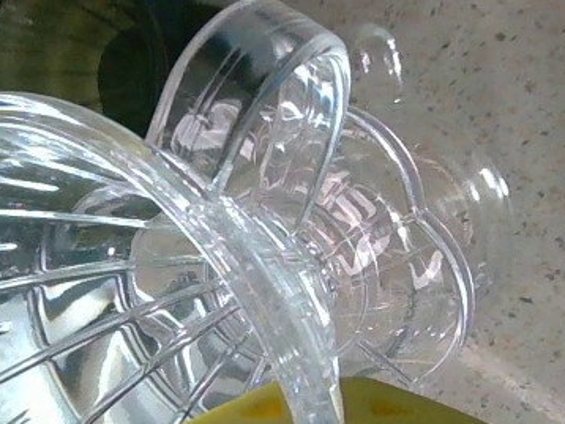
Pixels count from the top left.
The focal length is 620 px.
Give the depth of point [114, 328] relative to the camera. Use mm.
157 millimeters.
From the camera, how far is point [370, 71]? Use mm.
276 millimeters.
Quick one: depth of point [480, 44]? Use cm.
25 centimeters.
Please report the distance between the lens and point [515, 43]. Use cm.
24 centimeters.
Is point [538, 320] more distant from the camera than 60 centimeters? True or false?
False.
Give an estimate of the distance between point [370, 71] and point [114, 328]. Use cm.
17 centimeters.
